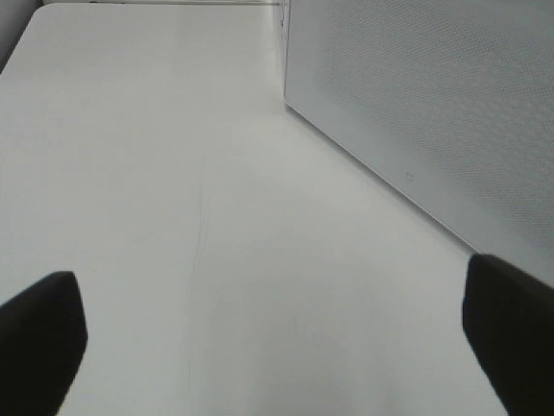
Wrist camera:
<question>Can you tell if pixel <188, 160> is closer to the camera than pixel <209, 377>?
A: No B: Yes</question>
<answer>A: No</answer>
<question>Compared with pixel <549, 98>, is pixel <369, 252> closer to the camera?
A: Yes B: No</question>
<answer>B: No</answer>
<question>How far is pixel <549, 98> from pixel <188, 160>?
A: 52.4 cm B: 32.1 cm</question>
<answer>B: 32.1 cm</answer>
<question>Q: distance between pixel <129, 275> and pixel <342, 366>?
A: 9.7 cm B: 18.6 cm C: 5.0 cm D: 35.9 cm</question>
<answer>B: 18.6 cm</answer>
